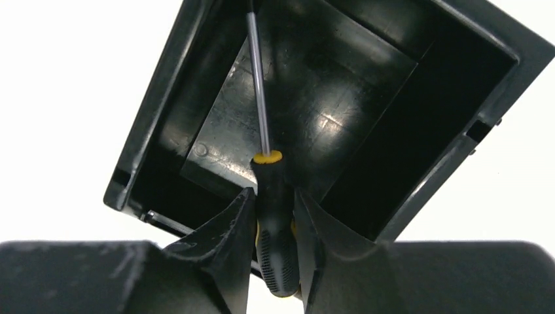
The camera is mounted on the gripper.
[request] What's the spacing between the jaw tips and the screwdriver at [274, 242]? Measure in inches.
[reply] 1.0 in.
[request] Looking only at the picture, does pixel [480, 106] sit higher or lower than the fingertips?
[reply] Higher.
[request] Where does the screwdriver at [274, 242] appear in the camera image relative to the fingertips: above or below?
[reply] Below.
